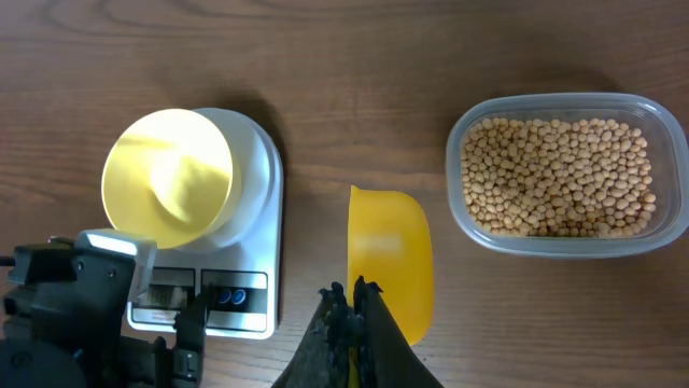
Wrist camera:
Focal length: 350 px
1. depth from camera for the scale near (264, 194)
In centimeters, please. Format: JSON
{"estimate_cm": 32.2}
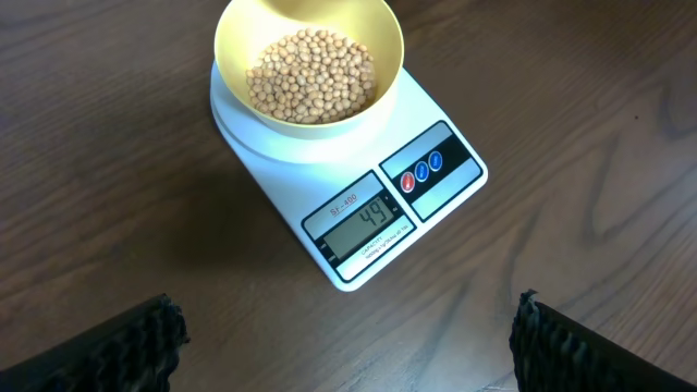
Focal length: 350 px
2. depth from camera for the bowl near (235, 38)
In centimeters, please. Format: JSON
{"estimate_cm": 23.3}
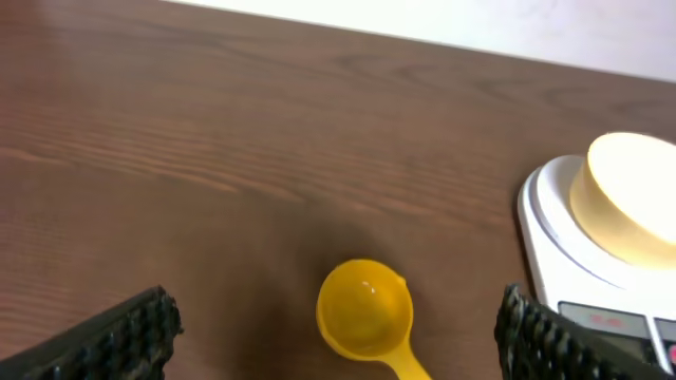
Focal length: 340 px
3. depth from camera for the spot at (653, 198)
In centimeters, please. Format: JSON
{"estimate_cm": 24.5}
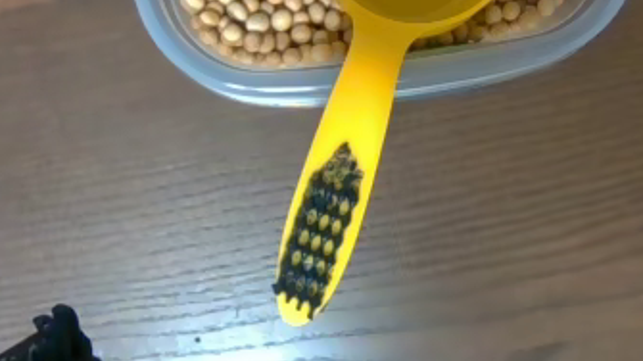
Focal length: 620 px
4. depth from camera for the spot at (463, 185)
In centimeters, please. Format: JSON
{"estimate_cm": 26.8}
